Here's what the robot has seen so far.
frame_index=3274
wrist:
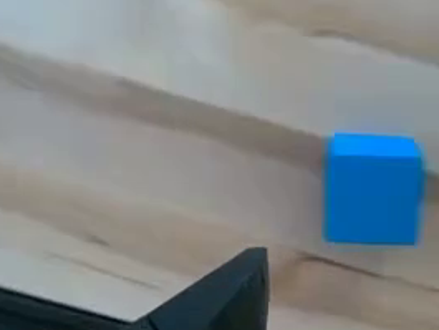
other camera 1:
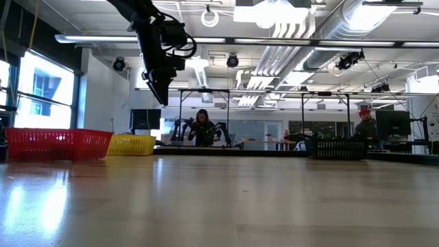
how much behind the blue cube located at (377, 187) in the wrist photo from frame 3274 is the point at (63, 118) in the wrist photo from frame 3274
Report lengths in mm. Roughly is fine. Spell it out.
Forty-nine millimetres
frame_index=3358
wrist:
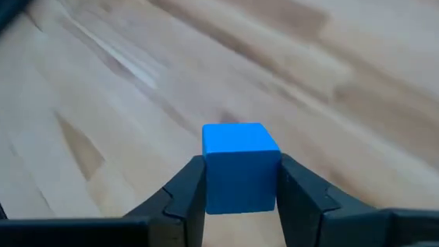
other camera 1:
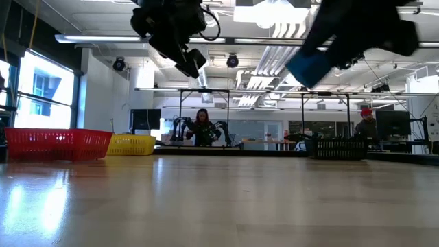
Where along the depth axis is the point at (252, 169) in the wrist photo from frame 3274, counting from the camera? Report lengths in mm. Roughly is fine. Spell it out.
Two hundred three millimetres
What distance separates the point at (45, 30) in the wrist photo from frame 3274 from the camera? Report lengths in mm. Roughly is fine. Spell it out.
Two hundred six millimetres
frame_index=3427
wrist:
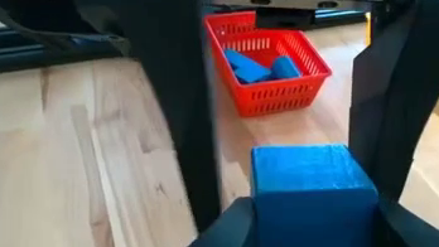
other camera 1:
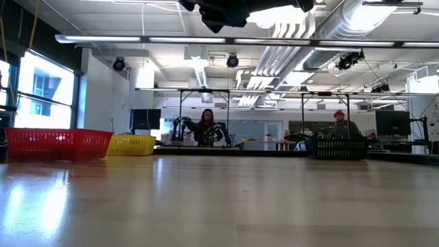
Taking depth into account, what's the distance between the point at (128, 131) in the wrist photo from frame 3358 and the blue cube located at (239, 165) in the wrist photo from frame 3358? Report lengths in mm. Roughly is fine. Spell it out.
Two hundred eleven millimetres
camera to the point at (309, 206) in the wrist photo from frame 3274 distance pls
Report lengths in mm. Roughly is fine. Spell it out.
Two hundred two millimetres
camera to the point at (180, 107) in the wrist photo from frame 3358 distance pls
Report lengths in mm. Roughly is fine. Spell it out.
Two hundred sixty-nine millimetres
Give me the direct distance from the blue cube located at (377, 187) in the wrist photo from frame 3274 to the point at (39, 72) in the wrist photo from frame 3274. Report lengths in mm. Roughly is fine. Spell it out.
One hundred twenty-seven millimetres
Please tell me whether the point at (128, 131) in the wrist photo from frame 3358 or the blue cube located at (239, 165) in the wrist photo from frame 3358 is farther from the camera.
The point at (128, 131) in the wrist photo from frame 3358
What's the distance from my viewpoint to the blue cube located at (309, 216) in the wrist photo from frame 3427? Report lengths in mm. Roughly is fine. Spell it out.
Ninety-eight millimetres
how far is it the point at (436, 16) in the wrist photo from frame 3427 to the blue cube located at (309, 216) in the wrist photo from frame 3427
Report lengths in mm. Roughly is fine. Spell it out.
Sixty-seven millimetres
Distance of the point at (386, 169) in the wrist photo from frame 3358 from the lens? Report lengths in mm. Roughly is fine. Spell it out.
One hundred ninety-eight millimetres
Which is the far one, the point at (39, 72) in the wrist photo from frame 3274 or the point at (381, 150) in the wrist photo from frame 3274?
The point at (39, 72) in the wrist photo from frame 3274
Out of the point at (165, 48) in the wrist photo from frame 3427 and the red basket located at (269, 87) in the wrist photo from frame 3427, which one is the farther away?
The red basket located at (269, 87) in the wrist photo from frame 3427
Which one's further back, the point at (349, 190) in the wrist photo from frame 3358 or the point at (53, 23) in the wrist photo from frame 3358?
The point at (53, 23) in the wrist photo from frame 3358
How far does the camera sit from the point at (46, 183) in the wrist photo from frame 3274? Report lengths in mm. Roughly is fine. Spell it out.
Two hundred twenty-two millimetres
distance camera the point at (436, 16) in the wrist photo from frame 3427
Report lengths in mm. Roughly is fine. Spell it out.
One hundred ten millimetres
